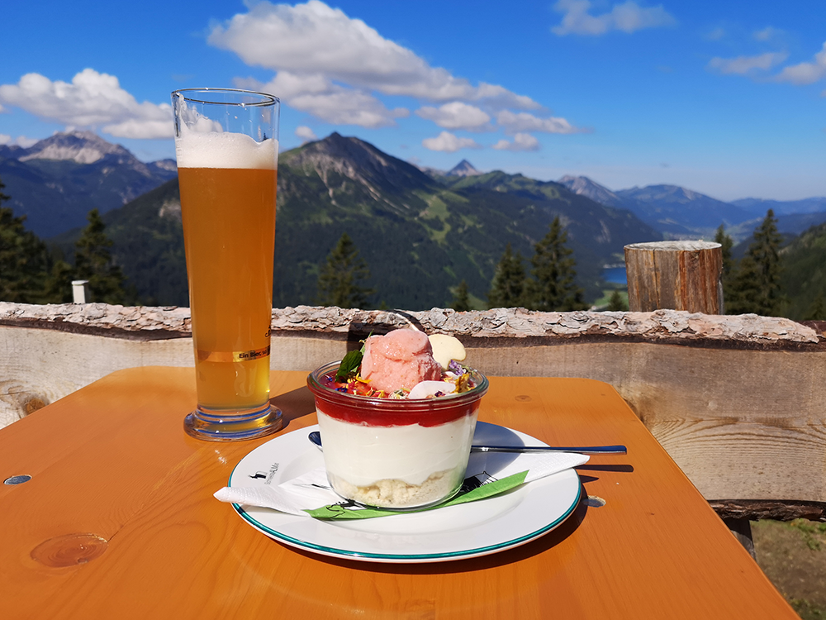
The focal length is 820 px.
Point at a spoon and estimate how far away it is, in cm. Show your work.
Pixel: (523, 448)
Edge pixels: (307, 436), (627, 450)
Span in pixels = sqrt((627 - 307)**2 + (450 - 436)**2) = 320 px
Physical span ~ 21.5 cm
Distance from the camera = focal length * physical span / span in pixels = 820 * 21.5 / 320 = 55.1 cm
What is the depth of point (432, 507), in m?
0.459
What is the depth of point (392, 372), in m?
0.485
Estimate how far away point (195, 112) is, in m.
0.573
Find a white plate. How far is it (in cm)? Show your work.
Pixel: (412, 528)
Edge pixels: (234, 503), (571, 511)
Span in pixels = sqrt((571 - 234)**2 + (511 - 503)**2) = 337 px
Physical span ~ 17.7 cm
Distance from the camera = focal length * physical span / span in pixels = 820 * 17.7 / 337 = 43.1 cm
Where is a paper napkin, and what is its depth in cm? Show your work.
Pixel: (337, 508)
Edge pixels: (218, 498), (585, 462)
Span in pixels = sqrt((585 - 218)**2 + (498 - 462)**2) = 369 px
Physical span ~ 21.1 cm
Distance from the camera = focal length * physical span / span in pixels = 820 * 21.1 / 369 = 46.9 cm
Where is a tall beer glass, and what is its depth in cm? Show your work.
Pixel: (229, 255)
Edge pixels: (224, 88), (234, 438)
Span in pixels = sqrt((234 - 224)**2 + (438 - 88)**2) = 350 px
Physical span ~ 25.1 cm
Distance from the camera = focal length * physical span / span in pixels = 820 * 25.1 / 350 = 58.8 cm
